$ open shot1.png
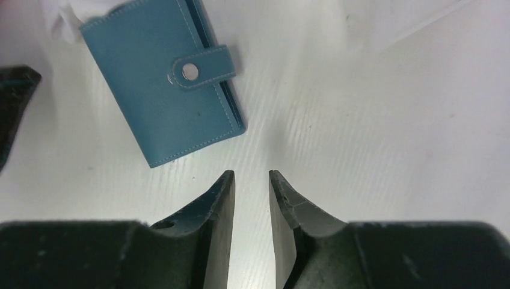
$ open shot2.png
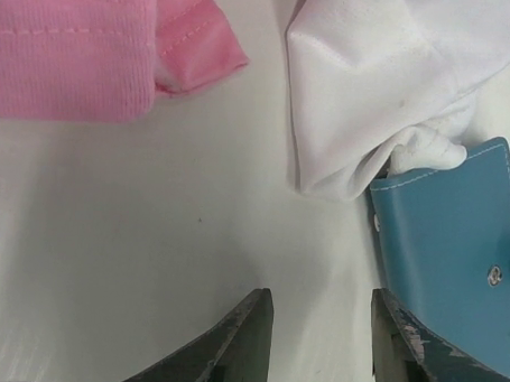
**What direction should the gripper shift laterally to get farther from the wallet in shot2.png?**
left

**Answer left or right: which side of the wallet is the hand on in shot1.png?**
right

